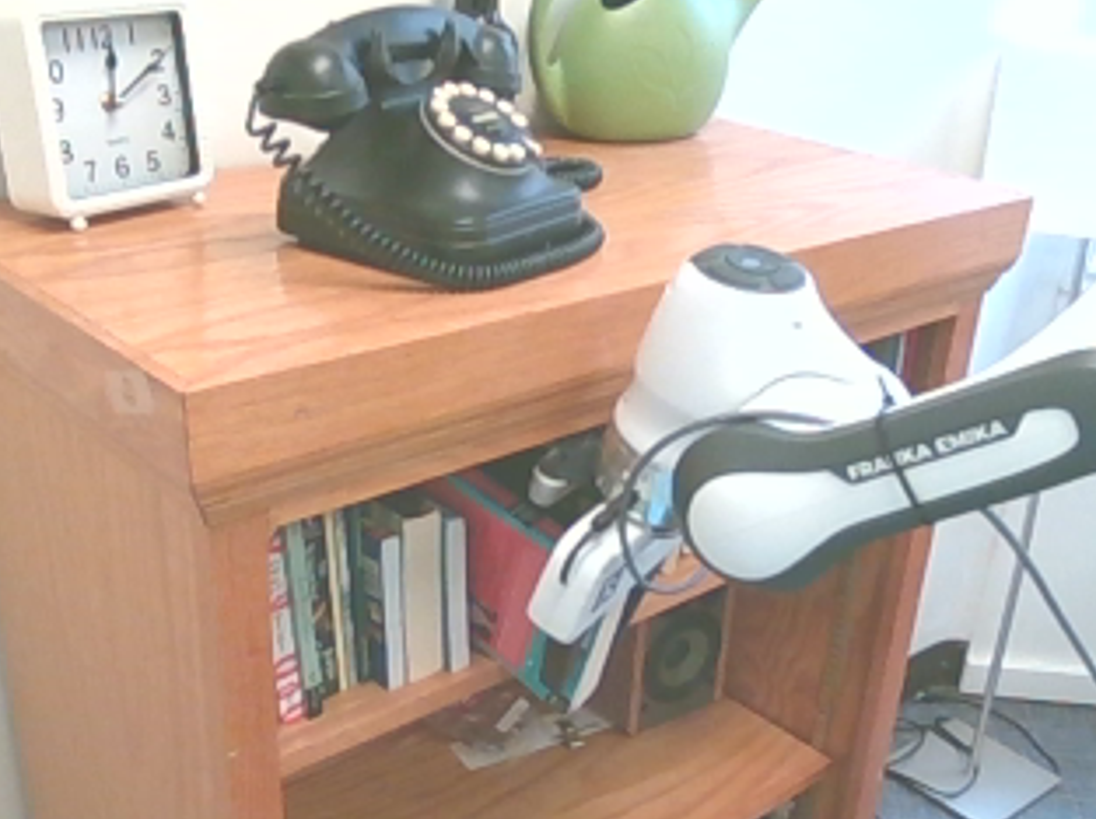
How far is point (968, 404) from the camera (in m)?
0.682
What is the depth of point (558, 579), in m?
0.894
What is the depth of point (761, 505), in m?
0.745
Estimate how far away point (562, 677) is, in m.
1.020
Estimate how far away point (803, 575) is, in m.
0.763
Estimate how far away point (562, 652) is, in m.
1.002
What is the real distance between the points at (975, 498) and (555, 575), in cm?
28.4
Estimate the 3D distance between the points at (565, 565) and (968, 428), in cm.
27.8
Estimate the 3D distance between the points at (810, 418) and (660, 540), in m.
0.204
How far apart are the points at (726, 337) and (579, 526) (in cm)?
15.5
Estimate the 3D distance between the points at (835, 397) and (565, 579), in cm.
20.5
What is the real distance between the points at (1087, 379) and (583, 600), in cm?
34.2
